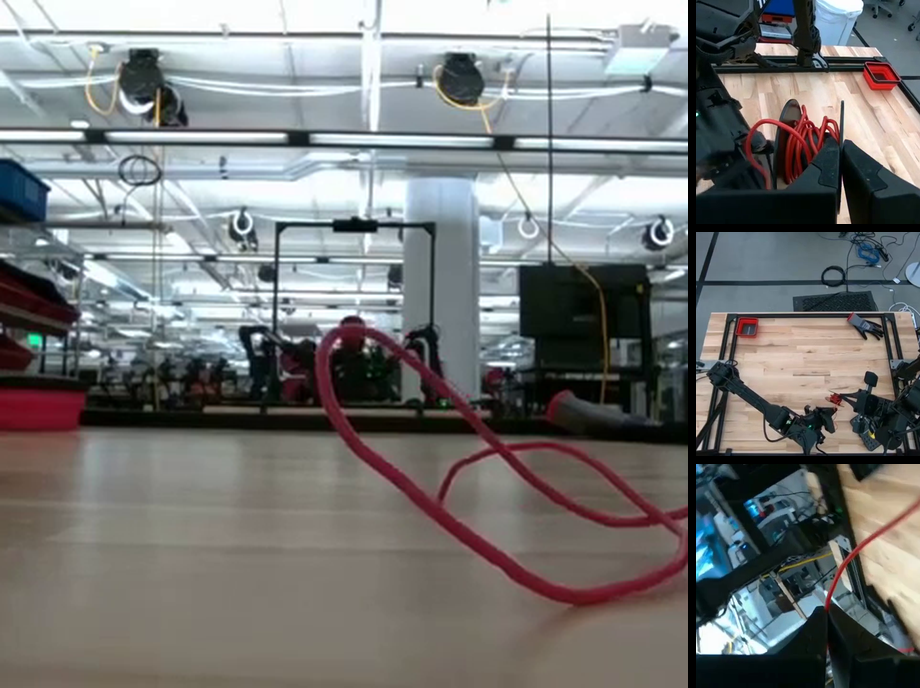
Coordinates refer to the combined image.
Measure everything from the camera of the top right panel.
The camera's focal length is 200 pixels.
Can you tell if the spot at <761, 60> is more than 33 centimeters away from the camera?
Yes
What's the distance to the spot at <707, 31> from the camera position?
The depth is 22.0 centimeters.
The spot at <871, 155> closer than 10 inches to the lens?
No
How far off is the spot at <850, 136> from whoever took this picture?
It's 57.6 centimeters away.
